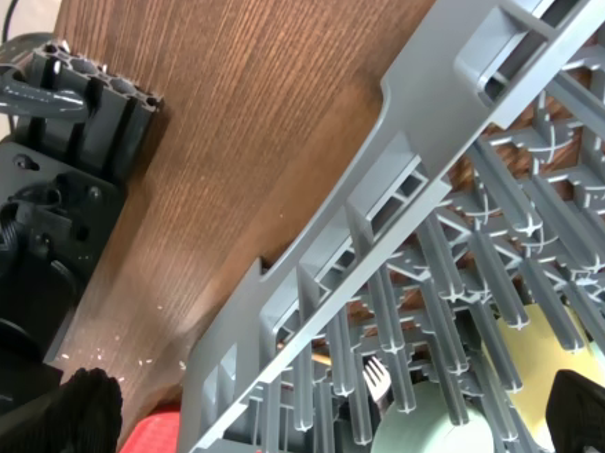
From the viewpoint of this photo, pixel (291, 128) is 26.8 cm away.
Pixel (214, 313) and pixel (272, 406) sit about 9.2 cm from each other.
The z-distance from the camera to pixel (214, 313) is 37.4 cm.
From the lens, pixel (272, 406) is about 37.3 cm away.
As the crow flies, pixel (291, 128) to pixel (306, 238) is 6.6 cm.
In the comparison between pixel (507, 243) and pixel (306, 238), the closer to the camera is pixel (306, 238).
